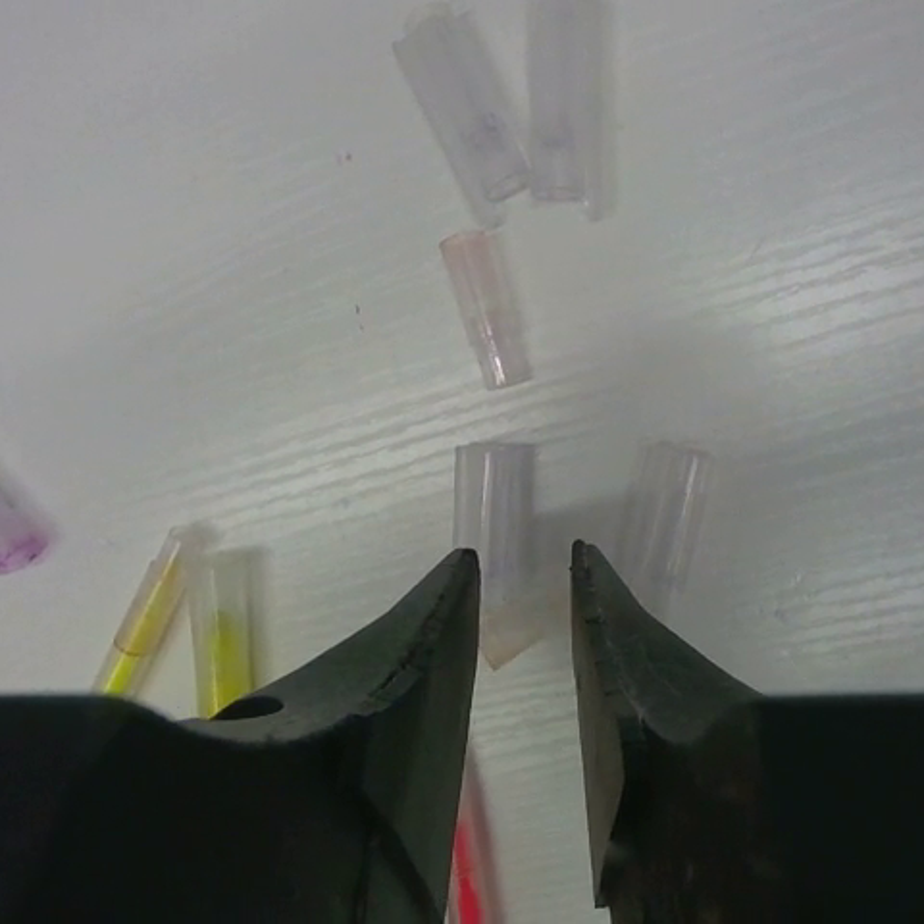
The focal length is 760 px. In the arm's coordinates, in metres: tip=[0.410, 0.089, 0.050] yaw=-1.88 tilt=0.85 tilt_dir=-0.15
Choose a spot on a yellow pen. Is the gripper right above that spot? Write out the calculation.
Yellow pen: pixel (220, 582)
Going straight down, the gripper lands at: (544, 550)
Gap right in the picture ≈ -0.080 m
Gap up in the picture ≈ -0.009 m
Picture right, in the arm's axes = (cos(yaw), sin(yaw)) = (cos(-1.88), sin(-1.88)) = (-0.304, -0.953)
Picture up, in the arm's axes = (-sin(yaw), cos(yaw)) = (0.953, -0.304)
Move = gap right × picture right + gap up × picture up = -0.080 × (-0.304, -0.953) + (-0.009) × (0.953, -0.304) = (0.016, 0.079) m
New position = tip + move = (0.410, 0.089) + (0.016, 0.079) = (0.426, 0.168) m
Distance to move = √(0.016² + 0.079²) = 0.081 m
Lined up (within 0.02 m)? 0.081 ≥ 0.02, so no
